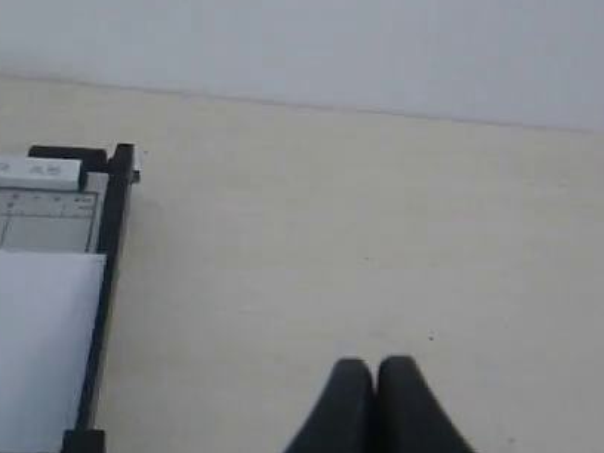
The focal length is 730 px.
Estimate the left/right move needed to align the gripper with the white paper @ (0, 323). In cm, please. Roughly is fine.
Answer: 17 cm to the left, approximately.
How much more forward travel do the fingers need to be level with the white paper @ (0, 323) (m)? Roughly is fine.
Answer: Around 0.19 m forward.
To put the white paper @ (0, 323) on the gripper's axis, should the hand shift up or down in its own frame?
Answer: The gripper should go down.
